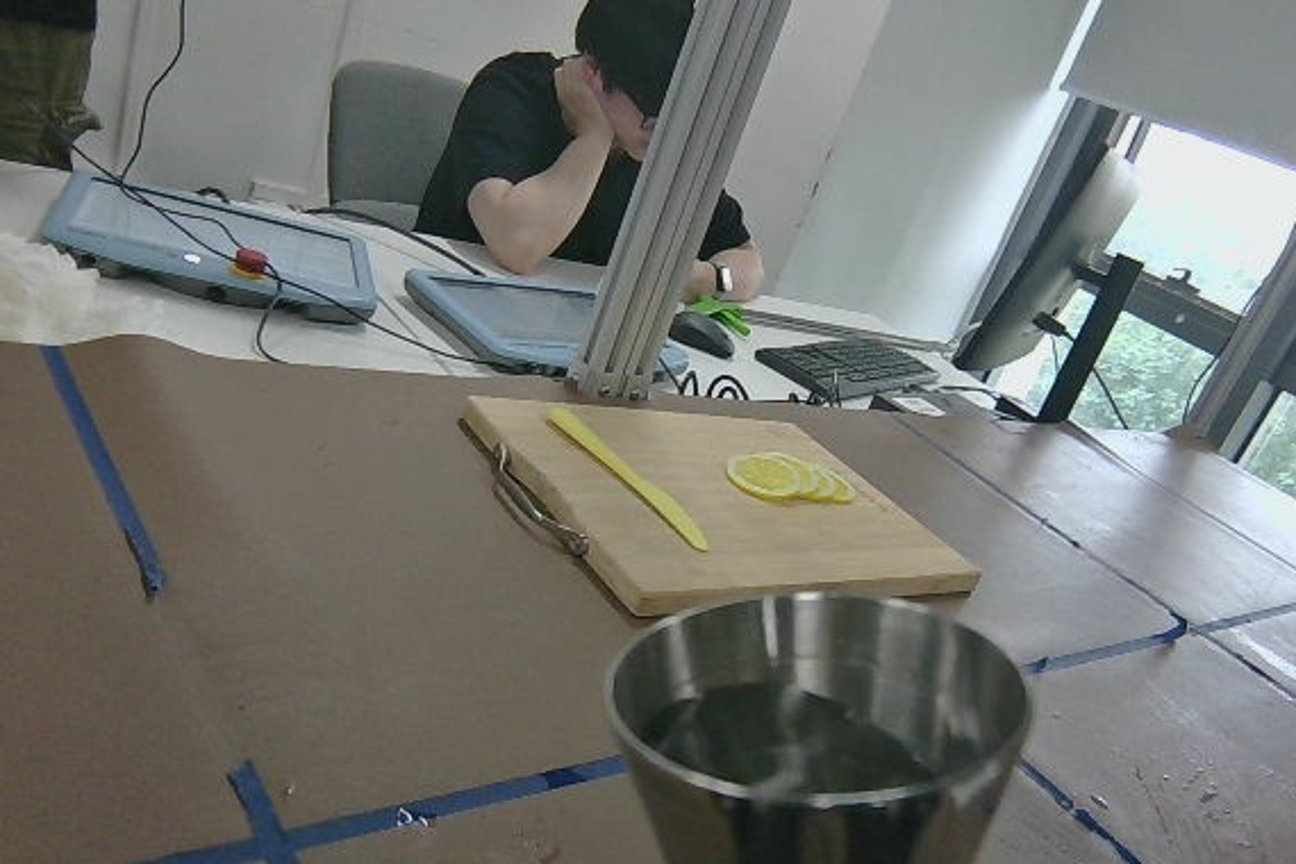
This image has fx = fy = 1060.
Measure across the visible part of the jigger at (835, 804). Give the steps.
Physical size ≈ 6.7 cm
Edge pixels: (644, 804), (999, 804)
Size in the image = 999 − 644 = 355 px
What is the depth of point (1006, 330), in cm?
140.8
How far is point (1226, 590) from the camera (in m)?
1.066
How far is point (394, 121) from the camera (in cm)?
185.3
